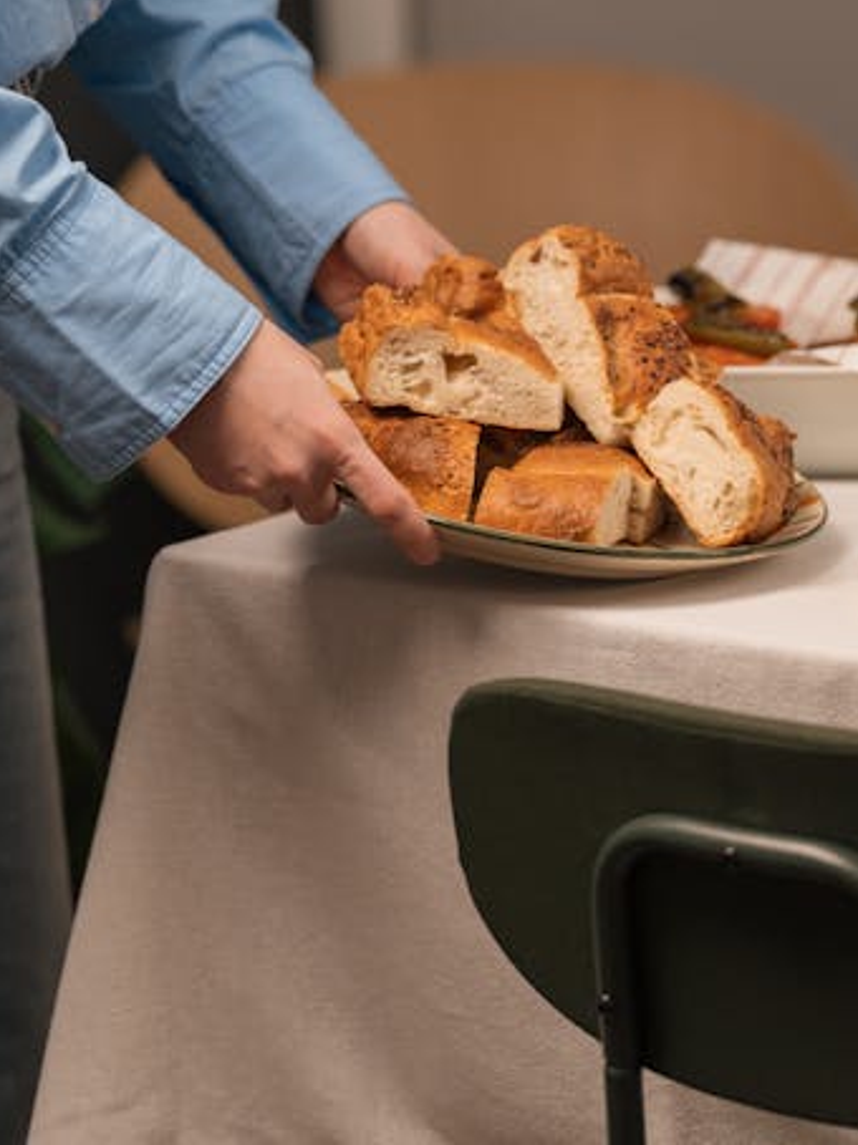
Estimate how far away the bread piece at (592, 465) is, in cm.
205.9
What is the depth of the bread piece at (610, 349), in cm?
210.2
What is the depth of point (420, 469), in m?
2.08
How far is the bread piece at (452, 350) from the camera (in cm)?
208.8
